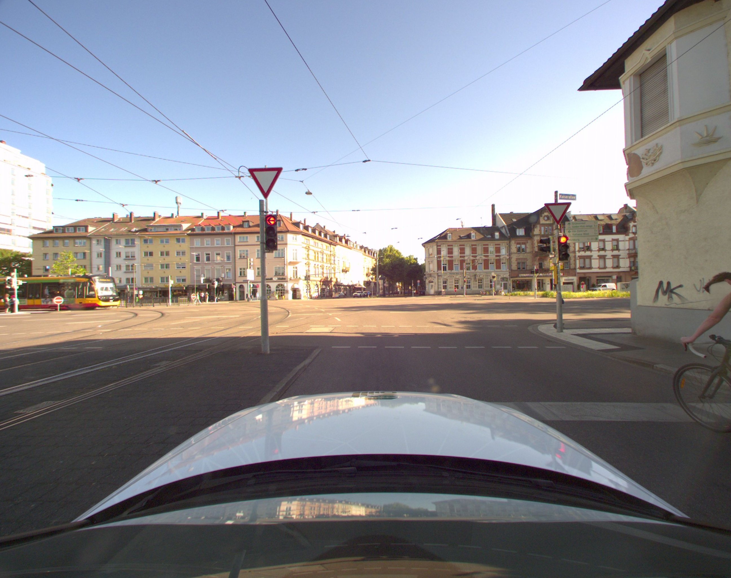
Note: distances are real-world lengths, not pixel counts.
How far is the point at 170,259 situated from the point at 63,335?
192 ft

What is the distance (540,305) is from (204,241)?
6248 centimetres

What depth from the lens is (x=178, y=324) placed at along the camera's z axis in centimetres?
1250

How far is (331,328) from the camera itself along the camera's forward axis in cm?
1002

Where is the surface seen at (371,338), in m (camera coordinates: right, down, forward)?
(0.03, 1.50, 8.08)

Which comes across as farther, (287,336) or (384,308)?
(384,308)

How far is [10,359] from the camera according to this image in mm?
6300

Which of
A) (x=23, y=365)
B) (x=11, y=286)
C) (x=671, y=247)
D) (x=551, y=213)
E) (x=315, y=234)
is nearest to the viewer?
(x=23, y=365)

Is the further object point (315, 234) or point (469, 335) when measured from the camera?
point (315, 234)

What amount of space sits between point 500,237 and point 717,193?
56.2 meters

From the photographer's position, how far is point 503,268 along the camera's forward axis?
58.8 meters

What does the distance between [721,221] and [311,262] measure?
62157mm

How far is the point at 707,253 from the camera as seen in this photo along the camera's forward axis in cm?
597

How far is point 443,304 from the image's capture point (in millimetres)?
22315

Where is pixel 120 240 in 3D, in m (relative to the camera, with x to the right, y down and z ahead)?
(-53.60, -9.81, 58.65)

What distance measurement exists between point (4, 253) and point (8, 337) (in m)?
93.6

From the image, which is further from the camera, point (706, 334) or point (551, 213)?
point (551, 213)

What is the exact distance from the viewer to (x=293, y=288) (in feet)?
193

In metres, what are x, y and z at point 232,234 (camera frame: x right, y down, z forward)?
(-29.39, -11.05, 58.25)

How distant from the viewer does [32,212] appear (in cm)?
7888

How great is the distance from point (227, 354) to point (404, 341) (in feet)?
14.8

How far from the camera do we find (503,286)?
57.4m

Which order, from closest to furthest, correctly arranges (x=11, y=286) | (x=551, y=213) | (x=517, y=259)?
(x=551, y=213), (x=11, y=286), (x=517, y=259)
